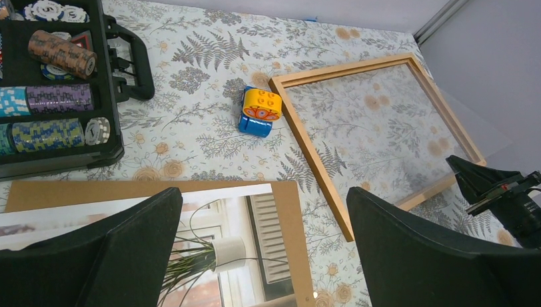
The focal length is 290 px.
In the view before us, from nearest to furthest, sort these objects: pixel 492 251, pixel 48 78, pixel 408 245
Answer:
1. pixel 492 251
2. pixel 408 245
3. pixel 48 78

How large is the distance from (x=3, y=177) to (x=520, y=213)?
2.413ft

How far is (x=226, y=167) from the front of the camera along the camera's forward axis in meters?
0.474

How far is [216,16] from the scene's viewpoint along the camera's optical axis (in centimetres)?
60.2

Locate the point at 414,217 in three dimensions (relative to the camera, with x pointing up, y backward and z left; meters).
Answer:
(-0.022, -0.099, -0.050)

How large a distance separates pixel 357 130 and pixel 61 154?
0.510 meters

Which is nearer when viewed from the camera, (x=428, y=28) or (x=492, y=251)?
(x=492, y=251)

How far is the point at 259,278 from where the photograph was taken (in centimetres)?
41.7

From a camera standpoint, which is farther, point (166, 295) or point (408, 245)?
point (166, 295)

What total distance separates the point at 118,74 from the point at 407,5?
70.4cm

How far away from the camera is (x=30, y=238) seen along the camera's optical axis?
0.350 meters

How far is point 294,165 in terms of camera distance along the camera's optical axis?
0.518 m

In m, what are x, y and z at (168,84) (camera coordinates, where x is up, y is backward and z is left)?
(0.121, -0.500, 0.179)

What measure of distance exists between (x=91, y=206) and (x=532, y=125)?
87.6 cm

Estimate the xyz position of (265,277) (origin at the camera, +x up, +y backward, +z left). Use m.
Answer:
(-0.182, -0.420, 0.007)

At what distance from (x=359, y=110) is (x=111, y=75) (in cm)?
47.7

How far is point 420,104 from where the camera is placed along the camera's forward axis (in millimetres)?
705

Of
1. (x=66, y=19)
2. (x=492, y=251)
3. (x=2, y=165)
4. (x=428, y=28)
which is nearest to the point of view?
(x=492, y=251)

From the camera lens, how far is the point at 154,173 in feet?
1.417

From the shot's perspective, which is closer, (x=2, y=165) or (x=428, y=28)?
(x=2, y=165)

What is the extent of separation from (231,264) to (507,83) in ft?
2.433

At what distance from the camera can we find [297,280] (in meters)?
0.434

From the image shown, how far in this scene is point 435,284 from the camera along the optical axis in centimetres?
7.2
